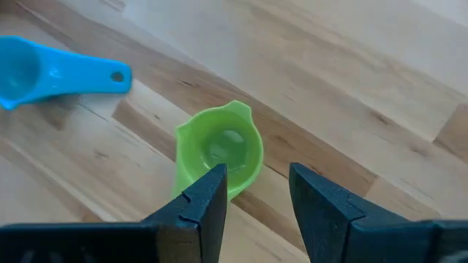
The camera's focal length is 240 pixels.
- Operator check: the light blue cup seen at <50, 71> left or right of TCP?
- The light blue cup seen at <50, 71> lies to the gripper's left.
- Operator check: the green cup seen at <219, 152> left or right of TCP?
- The green cup seen at <219, 152> lies to the gripper's left.
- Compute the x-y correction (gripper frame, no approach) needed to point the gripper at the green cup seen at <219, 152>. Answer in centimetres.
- Aligning the claw with the green cup seen at <219, 152> in gripper coordinates takes 2.8 cm to the left and 3.5 cm down.
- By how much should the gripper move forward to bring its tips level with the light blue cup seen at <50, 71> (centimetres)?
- Depth-wise, along the approach, the light blue cup seen at <50, 71> lies in front of the fingers by 11.8 cm.
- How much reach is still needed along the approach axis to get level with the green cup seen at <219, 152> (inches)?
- In the gripper's forward direction, the gap from the tips to the green cup seen at <219, 152> measures 3.7 in.
